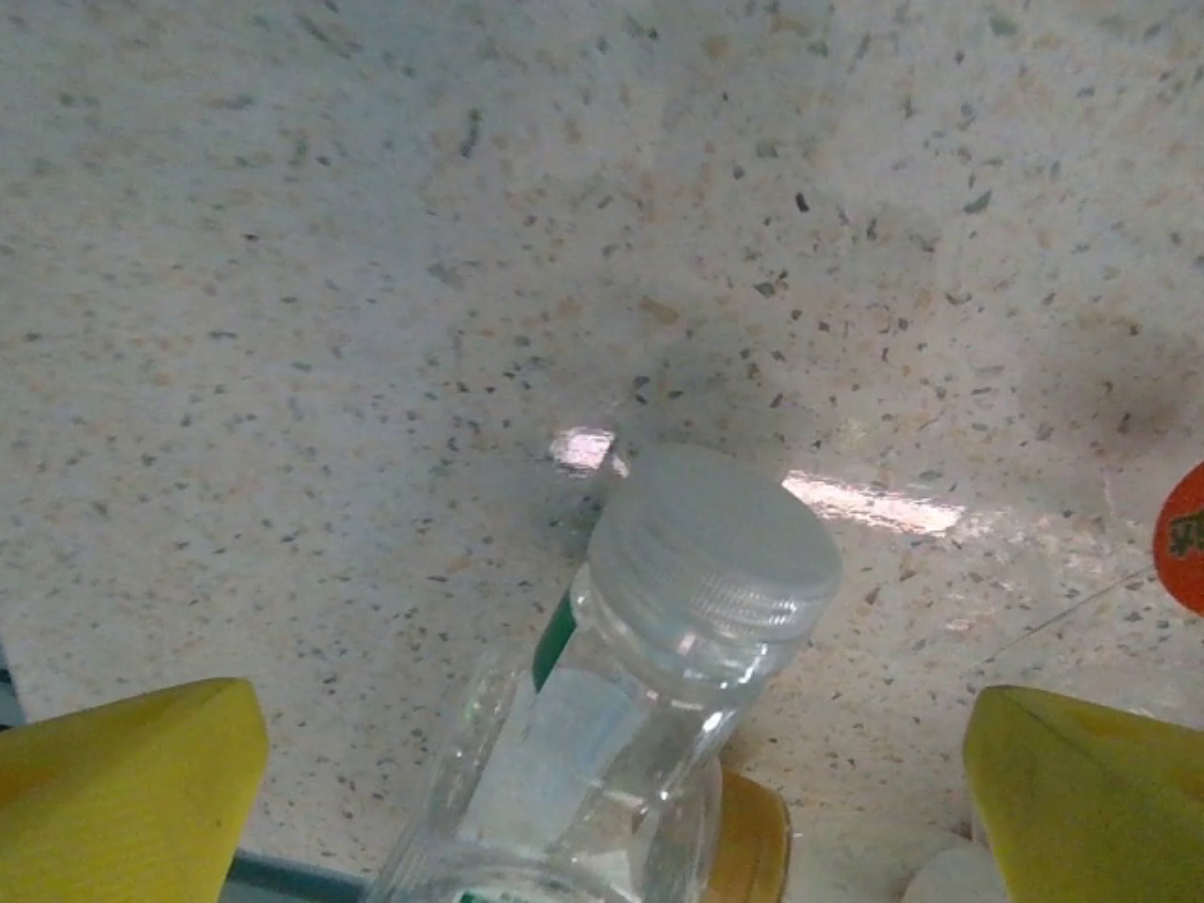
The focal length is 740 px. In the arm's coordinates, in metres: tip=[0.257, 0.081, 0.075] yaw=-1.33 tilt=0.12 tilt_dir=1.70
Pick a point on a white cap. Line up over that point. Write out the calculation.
White cap: pixel (708, 555)
Spot straight below the gripper: (631, 596)
Gap right in the image ≈ 0.012 m
Gap up in the image ≈ 0.006 m
Image right, in the arm's axes = (cos(yaw), sin(yaw)) = (cos(-1.33), sin(-1.33)) = (0.238, -0.971)
Image up, in the arm's axes = (-sin(yaw), cos(yaw)) = (0.971, 0.238)
Move = gap right × image right + gap up × image up = 0.012 × (0.238, -0.971) + 0.006 × (0.971, 0.238) = (0.009, -0.010) m
New position = tip + move = (0.257, 0.081) + (0.009, -0.010) = (0.266, 0.071) m
Distance to move = √(0.009² + (-0.010)²) = 0.013 m
Lined up before moving (within 0.02 m)? 0.013 < 0.02, so yes
